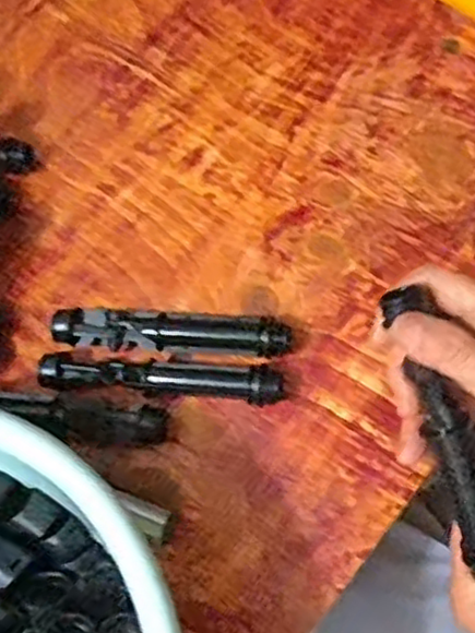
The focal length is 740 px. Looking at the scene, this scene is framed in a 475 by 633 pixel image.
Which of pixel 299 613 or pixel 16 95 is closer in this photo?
pixel 299 613

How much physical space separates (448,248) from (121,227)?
0.711ft

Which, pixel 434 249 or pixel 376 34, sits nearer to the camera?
pixel 434 249

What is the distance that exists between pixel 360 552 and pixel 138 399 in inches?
6.28

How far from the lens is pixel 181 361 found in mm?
454

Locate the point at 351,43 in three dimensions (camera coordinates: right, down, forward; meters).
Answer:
(0.082, -0.195, 0.521)

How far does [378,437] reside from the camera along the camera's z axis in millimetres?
429

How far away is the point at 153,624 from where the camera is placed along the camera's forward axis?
1.082 ft

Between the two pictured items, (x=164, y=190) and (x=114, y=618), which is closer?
(x=114, y=618)

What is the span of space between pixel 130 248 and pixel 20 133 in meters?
0.128

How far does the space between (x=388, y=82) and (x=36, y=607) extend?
38.8 centimetres

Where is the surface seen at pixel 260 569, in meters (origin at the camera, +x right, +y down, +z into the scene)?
(0.014, 0.142, 0.416)

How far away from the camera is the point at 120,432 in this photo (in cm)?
45.2

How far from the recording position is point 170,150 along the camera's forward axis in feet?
1.712

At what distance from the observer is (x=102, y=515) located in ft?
1.147

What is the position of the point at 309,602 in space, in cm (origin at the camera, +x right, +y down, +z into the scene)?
(4.0, 15.8, 40.5)

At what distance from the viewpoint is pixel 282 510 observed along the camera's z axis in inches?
16.78

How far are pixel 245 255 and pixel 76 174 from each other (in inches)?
5.43

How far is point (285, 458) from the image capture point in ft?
1.430

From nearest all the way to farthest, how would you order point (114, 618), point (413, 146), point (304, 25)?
point (114, 618)
point (413, 146)
point (304, 25)

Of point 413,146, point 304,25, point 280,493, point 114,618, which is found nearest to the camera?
point 114,618

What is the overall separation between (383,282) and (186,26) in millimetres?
252

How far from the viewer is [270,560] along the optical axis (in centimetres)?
41.7
